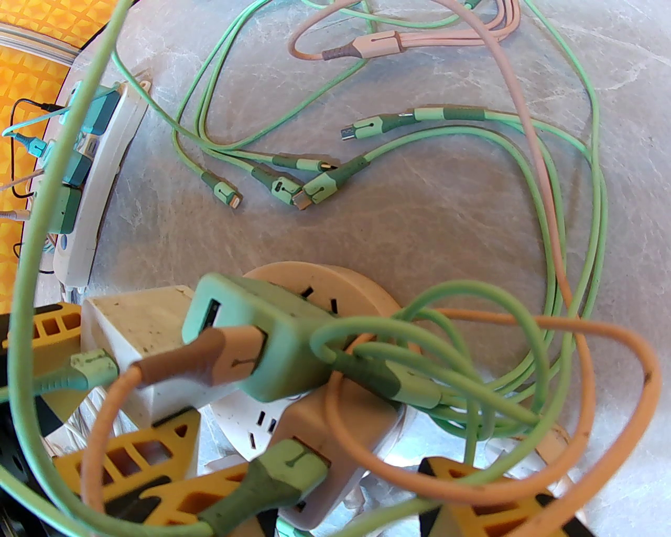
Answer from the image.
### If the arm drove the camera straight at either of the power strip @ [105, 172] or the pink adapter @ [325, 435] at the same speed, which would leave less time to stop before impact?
The pink adapter.

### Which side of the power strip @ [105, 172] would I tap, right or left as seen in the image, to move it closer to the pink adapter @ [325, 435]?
Left.

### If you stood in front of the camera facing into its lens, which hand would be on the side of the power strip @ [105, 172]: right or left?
Right.

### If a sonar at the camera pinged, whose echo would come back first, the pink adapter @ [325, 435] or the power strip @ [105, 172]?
The pink adapter.

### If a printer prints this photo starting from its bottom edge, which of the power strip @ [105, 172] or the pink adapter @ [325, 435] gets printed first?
The pink adapter.

